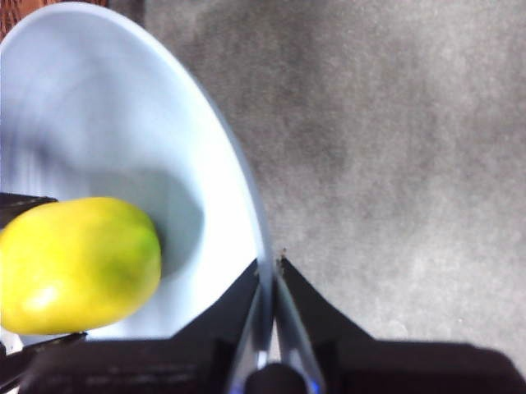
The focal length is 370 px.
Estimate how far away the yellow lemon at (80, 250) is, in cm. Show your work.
Actual size ≈ 5.8 cm
Edge pixels: (80, 199), (80, 332)
Size in pixels = 332 − 199 = 133 px
Depth = focal length × actual size / size in pixels = 370 × 5.8 / 133 = 16.1 cm
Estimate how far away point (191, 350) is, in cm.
5.6
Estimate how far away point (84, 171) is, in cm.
19.5
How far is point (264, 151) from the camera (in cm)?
22.6
